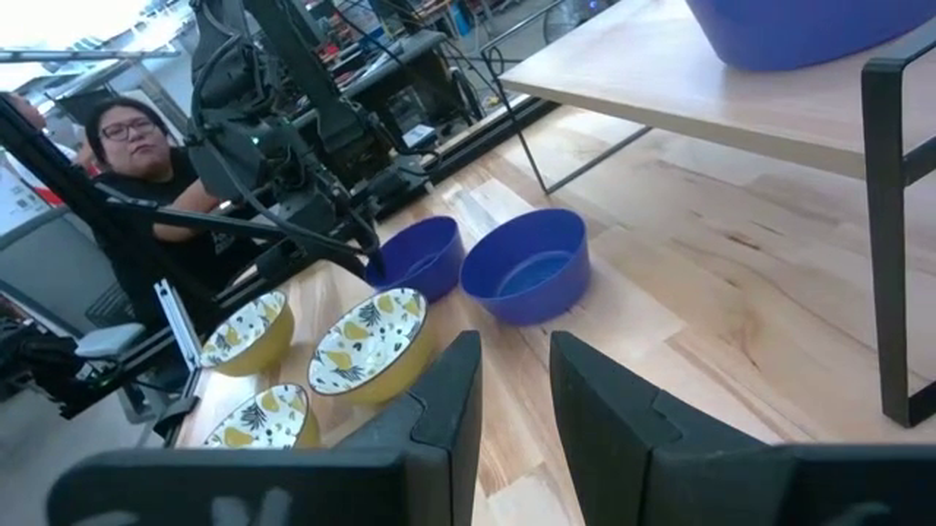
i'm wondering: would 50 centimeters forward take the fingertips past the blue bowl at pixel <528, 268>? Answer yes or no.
yes

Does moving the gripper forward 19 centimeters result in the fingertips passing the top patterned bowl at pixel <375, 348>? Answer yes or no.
no

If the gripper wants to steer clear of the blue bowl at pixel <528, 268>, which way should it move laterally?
left

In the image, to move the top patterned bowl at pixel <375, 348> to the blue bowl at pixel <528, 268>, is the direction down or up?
up

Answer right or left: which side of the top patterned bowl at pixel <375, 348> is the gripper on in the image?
right

